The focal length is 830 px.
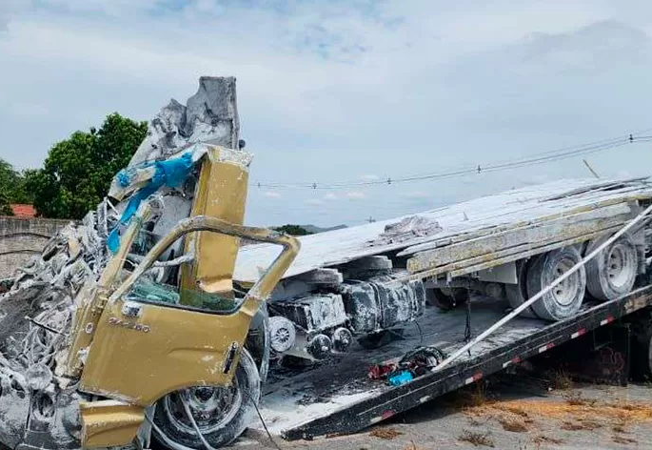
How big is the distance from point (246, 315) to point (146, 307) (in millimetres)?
879

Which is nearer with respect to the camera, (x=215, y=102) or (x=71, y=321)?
(x=71, y=321)

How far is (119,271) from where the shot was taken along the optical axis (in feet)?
20.4

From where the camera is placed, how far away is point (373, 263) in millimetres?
8509

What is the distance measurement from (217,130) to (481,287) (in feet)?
13.1

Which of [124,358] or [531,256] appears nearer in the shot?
[124,358]

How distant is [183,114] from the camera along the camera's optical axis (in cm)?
790

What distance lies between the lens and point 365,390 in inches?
320

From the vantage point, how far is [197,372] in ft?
20.9

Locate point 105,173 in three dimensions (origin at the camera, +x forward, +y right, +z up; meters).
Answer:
(32.82, -8.51, 1.99)

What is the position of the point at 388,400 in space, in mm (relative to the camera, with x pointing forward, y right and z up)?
(7894, 602, -1687)

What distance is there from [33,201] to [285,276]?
31580 mm

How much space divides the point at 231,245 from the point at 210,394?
1246mm

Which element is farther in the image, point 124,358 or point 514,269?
point 514,269

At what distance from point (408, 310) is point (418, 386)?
0.81 metres

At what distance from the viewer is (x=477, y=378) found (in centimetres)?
865

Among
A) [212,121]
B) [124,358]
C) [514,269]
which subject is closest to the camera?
[124,358]

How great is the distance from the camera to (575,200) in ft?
35.0

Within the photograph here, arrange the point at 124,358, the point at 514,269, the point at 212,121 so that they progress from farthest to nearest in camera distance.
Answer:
the point at 514,269 > the point at 212,121 > the point at 124,358

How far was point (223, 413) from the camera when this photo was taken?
6906mm

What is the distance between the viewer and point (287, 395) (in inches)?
325

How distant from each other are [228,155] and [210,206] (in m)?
0.50

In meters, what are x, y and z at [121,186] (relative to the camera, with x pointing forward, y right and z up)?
(7.86, -1.89, 0.35)
